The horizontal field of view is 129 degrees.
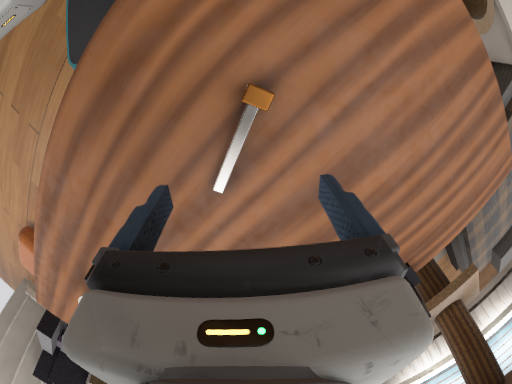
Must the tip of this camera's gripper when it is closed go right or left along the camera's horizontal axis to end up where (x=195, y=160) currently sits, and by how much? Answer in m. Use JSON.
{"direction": "left", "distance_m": 0.063}

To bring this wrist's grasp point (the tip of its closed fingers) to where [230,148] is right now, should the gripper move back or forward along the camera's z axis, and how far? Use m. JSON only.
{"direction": "forward", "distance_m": 0.078}

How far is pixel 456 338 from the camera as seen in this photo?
58.9 centimetres

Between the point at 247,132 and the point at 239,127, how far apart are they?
0.010m

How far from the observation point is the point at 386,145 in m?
0.259

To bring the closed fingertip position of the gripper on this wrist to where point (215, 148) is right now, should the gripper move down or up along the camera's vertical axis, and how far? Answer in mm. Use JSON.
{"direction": "up", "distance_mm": 50}

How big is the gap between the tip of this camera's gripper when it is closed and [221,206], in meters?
0.136

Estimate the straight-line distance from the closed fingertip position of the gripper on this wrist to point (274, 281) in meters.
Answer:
0.105

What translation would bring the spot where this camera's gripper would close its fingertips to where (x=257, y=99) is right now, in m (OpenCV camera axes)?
(0.010, -0.088, 0.041)

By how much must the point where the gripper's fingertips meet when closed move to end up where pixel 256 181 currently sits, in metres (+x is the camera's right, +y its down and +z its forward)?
(0.009, -0.012, 0.114)

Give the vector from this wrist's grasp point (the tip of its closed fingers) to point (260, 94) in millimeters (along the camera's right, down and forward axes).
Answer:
(13, -92, 39)

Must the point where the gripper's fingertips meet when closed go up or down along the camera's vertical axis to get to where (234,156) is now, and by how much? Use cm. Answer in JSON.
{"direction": "up", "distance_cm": 3.8}

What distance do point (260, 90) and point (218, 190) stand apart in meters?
0.125

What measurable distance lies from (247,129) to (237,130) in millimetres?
11

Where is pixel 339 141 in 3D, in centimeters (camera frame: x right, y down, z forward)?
(10.0, -6.1, 25.6)

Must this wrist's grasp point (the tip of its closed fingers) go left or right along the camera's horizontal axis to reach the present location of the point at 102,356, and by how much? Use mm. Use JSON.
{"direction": "left", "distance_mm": 31}

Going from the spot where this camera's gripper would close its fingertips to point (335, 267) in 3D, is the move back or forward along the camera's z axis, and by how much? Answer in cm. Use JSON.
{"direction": "back", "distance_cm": 9.7}

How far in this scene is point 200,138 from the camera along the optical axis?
0.249 metres

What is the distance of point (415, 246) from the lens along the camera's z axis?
35.4 cm

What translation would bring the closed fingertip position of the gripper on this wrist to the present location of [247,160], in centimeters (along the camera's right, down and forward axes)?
(-0.1, -3.6, 10.1)
